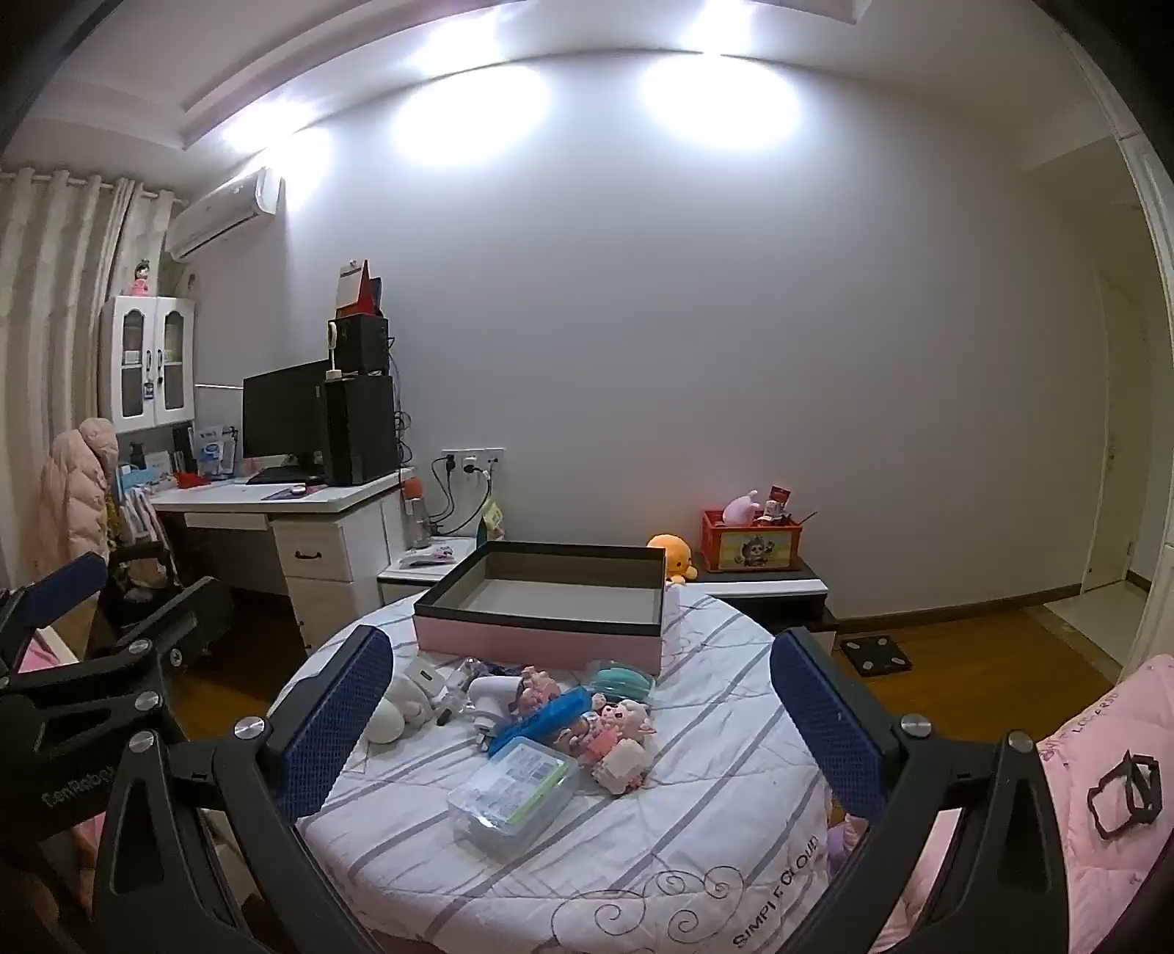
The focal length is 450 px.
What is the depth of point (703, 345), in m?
1.50
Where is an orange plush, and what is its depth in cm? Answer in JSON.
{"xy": [679, 568], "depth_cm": 138.5}
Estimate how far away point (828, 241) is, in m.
1.34
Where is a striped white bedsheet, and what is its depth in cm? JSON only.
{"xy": [715, 856], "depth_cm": 22.0}
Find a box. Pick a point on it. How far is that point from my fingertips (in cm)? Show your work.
Where the fingertips would meet: pixel (581, 626), depth ≈ 12.9 cm
Box: pixel (503, 584), depth ≈ 67.5 cm
Forward = object depth - fingertip depth = 67.5 - 12.9 = 54.6 cm
Right of the fingertips ≈ -11.4 cm
Down from the fingertips ≈ 8.9 cm
Distance = √(forward² + right² + down²) = √(54.6² + (-11.4)² + 8.9²) = 56.5 cm
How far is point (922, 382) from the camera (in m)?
1.42
